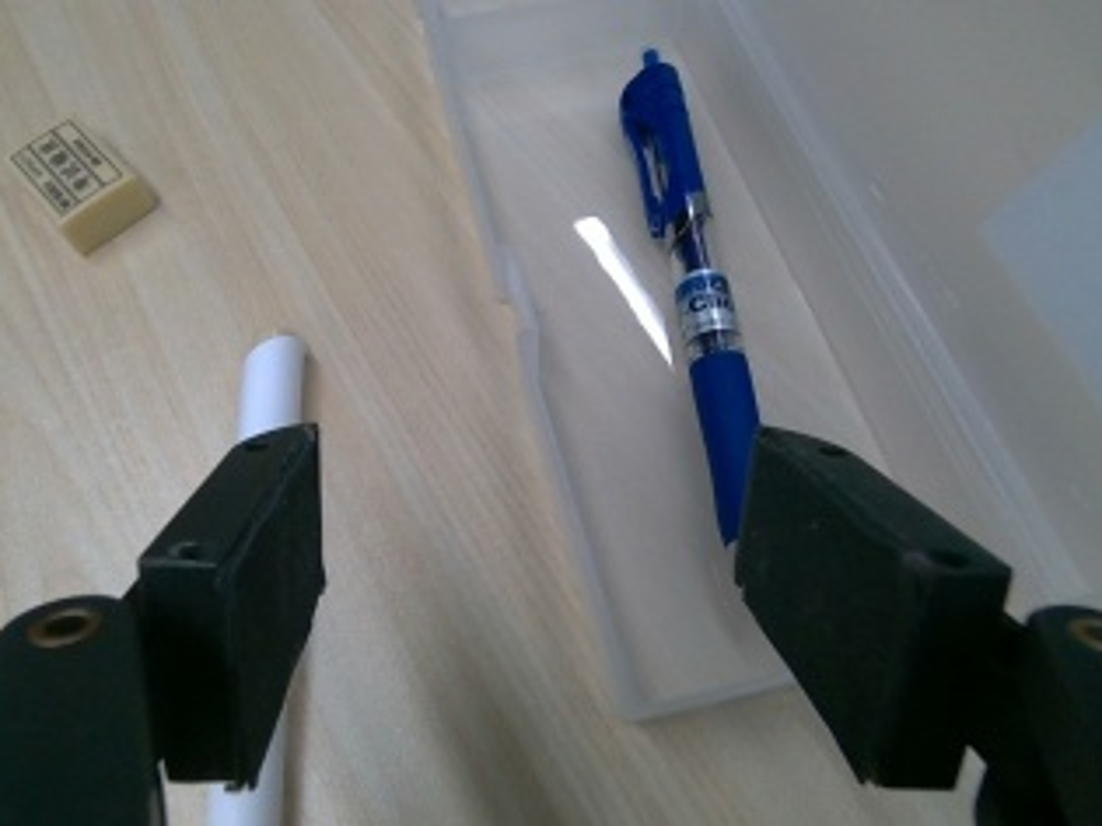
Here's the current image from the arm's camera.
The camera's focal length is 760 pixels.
[request] Does the eraser fall inside the left half of the frame?
[reply] Yes.
[request] Before grasping, the arm should get the eraser into the image centre. Should the camera yaw left or right?
[reply] Left.
